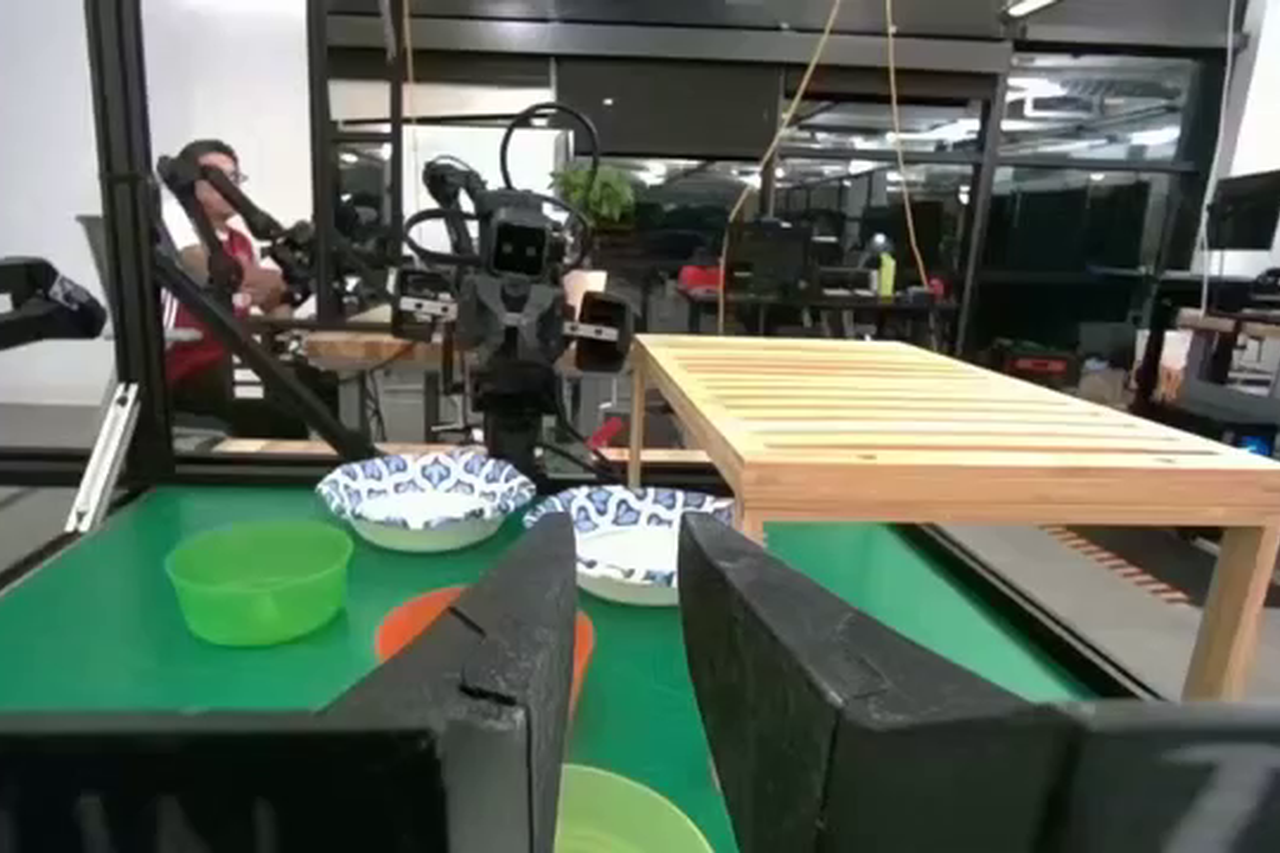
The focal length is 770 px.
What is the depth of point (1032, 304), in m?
2.168
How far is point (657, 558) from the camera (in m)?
0.527
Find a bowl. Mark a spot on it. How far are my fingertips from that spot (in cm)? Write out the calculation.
Where the fingertips would meet: at (638, 553), depth ≈ 10.9 cm
Bowl: at (271, 607), depth ≈ 42.7 cm
Forward = object depth - fingertip depth = 42.7 - 10.9 = 31.8 cm
Right of the fingertips ≈ -17.4 cm
Down from the fingertips ≈ 8.5 cm
Total distance = √(forward² + right² + down²) = √(31.8² + (-17.4)² + 8.5²) = 37.2 cm
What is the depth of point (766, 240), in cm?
183.1
